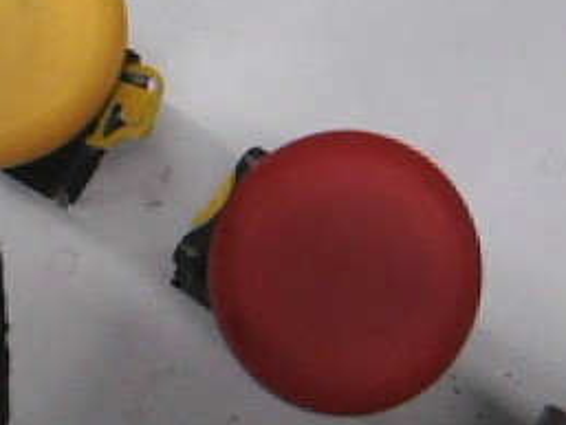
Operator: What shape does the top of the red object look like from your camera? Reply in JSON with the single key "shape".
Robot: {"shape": "circle"}
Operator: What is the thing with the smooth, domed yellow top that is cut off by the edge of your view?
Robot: It looks like a large yellow push button.
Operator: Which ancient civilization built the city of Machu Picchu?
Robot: Machu Picchu was built by the Inca.
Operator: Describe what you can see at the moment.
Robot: Two round, button-like objects with black and yellow parts beneath their domed tops sit on a pale, slightly marked surface.
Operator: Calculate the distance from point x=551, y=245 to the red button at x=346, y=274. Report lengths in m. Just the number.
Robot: 0.096
